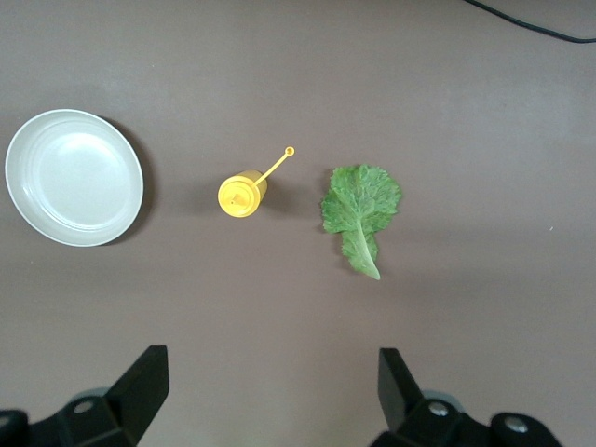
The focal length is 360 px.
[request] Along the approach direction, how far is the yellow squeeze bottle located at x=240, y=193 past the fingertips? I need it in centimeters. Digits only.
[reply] 24.2
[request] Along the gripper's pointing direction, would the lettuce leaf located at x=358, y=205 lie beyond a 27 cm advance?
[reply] Yes.
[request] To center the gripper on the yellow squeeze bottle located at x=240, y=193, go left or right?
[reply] left
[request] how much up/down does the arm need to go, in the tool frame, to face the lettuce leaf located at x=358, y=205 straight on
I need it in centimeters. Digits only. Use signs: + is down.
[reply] -4.6
